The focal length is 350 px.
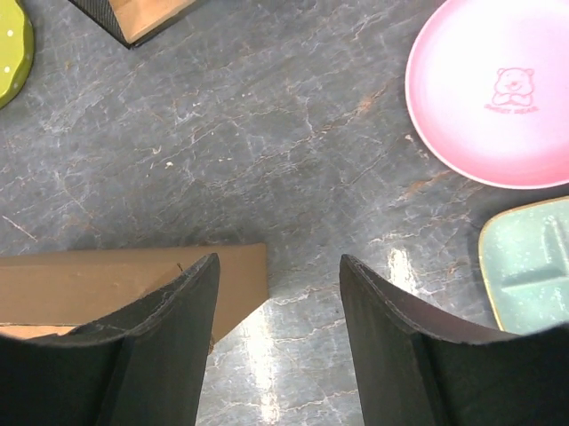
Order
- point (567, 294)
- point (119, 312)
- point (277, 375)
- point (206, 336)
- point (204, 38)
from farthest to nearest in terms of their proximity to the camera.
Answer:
point (204, 38), point (277, 375), point (567, 294), point (206, 336), point (119, 312)

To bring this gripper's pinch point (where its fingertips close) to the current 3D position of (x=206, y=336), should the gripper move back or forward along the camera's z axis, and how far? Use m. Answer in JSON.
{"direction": "back", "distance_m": 0.024}

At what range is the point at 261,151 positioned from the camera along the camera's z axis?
383 mm

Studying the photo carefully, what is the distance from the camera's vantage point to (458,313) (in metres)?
0.331

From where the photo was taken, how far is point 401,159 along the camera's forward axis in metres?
0.349

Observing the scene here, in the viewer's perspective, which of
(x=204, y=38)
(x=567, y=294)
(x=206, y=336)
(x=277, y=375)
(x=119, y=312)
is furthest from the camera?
(x=204, y=38)

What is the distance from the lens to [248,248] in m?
0.329

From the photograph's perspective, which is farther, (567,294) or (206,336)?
(567,294)

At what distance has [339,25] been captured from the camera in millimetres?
370

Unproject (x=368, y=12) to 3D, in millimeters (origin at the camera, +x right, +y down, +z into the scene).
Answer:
(90, -212, 363)

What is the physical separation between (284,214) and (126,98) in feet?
0.807

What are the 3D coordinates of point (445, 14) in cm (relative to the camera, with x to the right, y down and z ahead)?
(15.3, -18.7, 32.2)

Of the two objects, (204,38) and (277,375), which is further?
(204,38)

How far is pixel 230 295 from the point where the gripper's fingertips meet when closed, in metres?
0.136

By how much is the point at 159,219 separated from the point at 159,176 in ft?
0.169

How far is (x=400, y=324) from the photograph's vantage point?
76 millimetres

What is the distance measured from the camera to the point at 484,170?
31.5cm

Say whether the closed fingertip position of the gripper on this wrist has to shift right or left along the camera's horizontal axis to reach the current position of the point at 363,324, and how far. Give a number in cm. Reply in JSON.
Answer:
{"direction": "right", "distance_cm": 2.7}

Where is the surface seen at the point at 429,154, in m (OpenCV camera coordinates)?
(0.146, -0.059, 0.343)

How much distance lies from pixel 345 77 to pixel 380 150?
0.087 meters

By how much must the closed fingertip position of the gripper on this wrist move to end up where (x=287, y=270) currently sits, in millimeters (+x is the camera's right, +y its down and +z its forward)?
(7, 39, 221)

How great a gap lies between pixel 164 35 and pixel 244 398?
0.431 m

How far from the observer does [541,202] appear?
0.297 m

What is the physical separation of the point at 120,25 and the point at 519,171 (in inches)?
18.18

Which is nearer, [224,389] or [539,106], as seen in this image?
[539,106]

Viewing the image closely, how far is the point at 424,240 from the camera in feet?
1.118

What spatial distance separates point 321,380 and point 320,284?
99 millimetres
